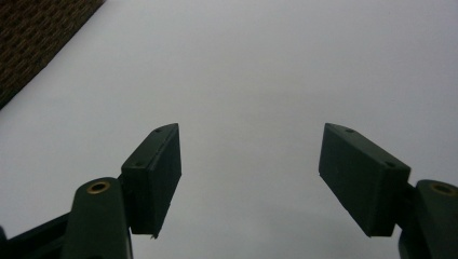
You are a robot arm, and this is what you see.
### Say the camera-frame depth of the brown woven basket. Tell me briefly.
Around 0.367 meters.

